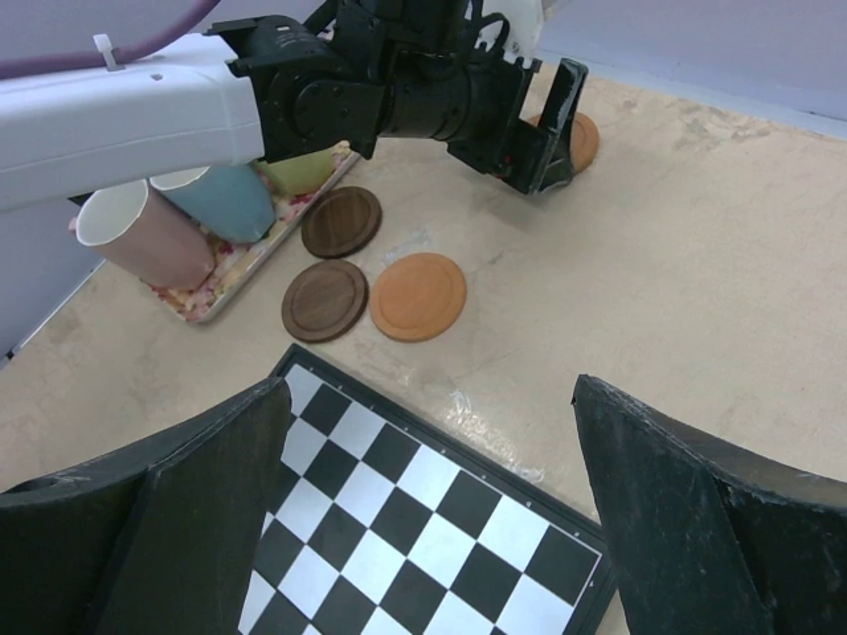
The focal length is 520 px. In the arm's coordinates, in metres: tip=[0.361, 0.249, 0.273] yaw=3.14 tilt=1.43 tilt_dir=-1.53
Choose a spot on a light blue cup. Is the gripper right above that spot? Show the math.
Light blue cup: at (228, 199)
Where the gripper would land: (537, 528)
Gap right in the image ≈ -0.254 m
Gap up in the image ≈ 0.300 m
Image right, in the arm's axes = (cos(yaw), sin(yaw)) = (cos(3.14), sin(3.14)) = (-1.000, 0.002)
Image up, in the arm's axes = (-sin(yaw), cos(yaw)) = (-0.002, -1.000)
Move = gap right × image right + gap up × image up = -0.254 × (-1.000, 0.002) + 0.300 × (-0.002, -1.000) = (0.253, -0.301) m
Target = tip + move = (0.361, 0.249) + (0.253, -0.301) = (0.614, -0.052) m
Length of the move = √(0.253² + (-0.301)²) = 0.393 m
Lined up (within 0.02 m)? 0.393 ≥ 0.02, so no
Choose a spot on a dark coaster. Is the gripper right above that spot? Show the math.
Dark coaster: at (342, 224)
Where the gripper would land: (537, 528)
Gap right in the image ≈ -0.168 m
Gap up in the image ≈ 0.306 m
Image right, in the arm's axes = (cos(yaw), sin(yaw)) = (cos(3.14), sin(3.14)) = (-1.000, 0.002)
Image up, in the arm's axes = (-sin(yaw), cos(yaw)) = (-0.002, -1.000)
Move = gap right × image right + gap up × image up = -0.168 × (-1.000, 0.002) + 0.306 × (-0.002, -1.000) = (0.167, -0.306) m
Target = tip + move = (0.361, 0.249) + (0.167, -0.306) = (0.528, -0.057) m
Length of the move = √(0.167² + (-0.306)²) = 0.349 m
Lined up (within 0.02 m)? 0.349 ≥ 0.02, so no
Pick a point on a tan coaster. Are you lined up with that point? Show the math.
Tan coaster: at (418, 294)
Where the gripper would land: (537, 528)
Gap right in the image ≈ -0.086 m
Gap up in the image ≈ 0.205 m
Image right, in the arm's axes = (cos(yaw), sin(yaw)) = (cos(3.14), sin(3.14)) = (-1.000, 0.002)
Image up, in the arm's axes = (-sin(yaw), cos(yaw)) = (-0.002, -1.000)
Move = gap right × image right + gap up × image up = -0.086 × (-1.000, 0.002) + 0.205 × (-0.002, -1.000) = (0.086, -0.205) m
Target = tip + move = (0.361, 0.249) + (0.086, -0.205) = (0.447, 0.044) m
Length of the move = √(0.086² + (-0.205)²) = 0.222 m
Lined up (within 0.02 m)? 0.222 ≥ 0.02, so no
